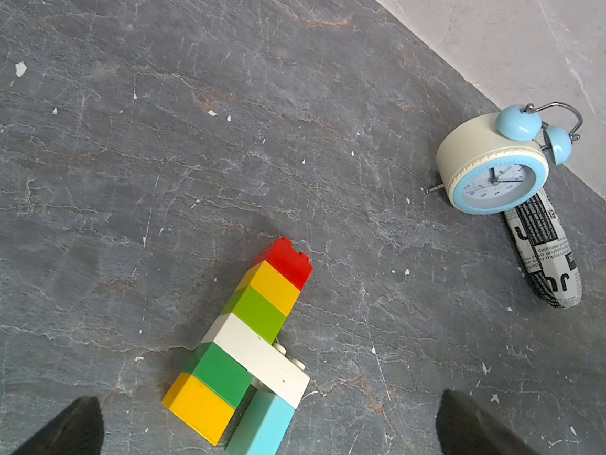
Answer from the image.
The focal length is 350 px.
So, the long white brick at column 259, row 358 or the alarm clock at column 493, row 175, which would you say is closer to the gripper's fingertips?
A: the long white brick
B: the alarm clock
A

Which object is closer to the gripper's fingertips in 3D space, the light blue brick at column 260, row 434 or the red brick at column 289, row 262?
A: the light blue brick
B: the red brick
A

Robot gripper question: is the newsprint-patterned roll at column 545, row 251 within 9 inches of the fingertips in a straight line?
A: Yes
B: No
B

